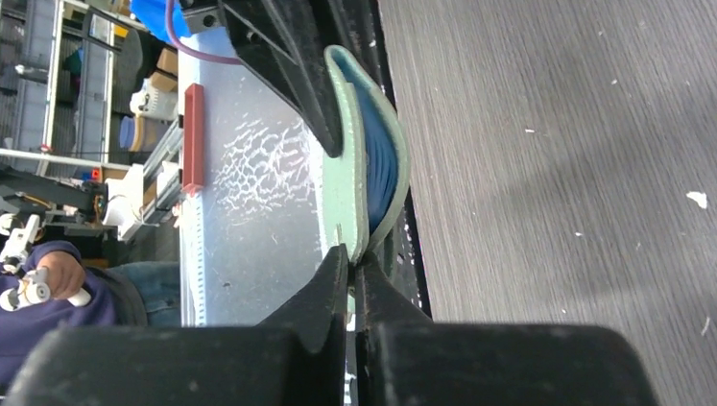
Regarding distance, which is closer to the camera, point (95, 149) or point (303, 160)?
point (303, 160)

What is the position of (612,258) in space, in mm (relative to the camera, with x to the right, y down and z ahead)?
(149, 33, 241)

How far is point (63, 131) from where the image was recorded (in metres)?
3.46

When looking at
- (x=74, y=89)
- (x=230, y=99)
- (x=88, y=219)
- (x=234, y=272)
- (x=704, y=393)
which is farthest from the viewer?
(x=74, y=89)

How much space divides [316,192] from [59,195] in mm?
752

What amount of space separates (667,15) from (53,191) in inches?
42.47

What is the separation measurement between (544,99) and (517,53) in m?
0.04

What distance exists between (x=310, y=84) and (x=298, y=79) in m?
0.02

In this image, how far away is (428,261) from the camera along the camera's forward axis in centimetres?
34.6

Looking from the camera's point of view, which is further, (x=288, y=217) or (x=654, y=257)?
(x=288, y=217)

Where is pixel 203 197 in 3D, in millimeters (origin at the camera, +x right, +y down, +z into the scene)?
(-273, -10, 734)

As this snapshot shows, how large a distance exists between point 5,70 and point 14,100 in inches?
10.55

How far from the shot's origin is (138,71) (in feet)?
6.64

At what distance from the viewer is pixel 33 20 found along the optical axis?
11.487 feet

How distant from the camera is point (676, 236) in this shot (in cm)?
21.9

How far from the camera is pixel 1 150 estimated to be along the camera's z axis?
3.11 metres

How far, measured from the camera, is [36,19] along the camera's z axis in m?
3.51

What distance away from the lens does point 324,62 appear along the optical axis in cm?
14.5

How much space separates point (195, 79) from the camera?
0.83 metres

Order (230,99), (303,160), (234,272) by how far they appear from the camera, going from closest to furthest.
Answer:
(303,160) < (234,272) < (230,99)

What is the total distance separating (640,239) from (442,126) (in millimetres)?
169

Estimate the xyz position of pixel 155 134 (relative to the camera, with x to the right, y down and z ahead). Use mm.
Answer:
(-1626, -545, 3313)

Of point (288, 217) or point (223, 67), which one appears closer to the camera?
point (288, 217)
